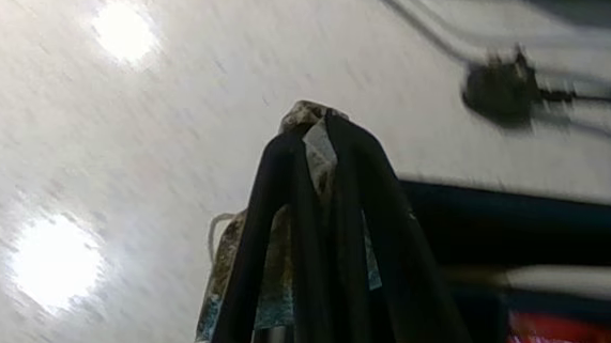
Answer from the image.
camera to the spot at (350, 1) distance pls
40.8 cm
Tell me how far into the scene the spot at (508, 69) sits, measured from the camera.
38.2 cm
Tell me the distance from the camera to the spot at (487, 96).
38.5 cm
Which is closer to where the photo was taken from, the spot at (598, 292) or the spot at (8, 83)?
the spot at (598, 292)
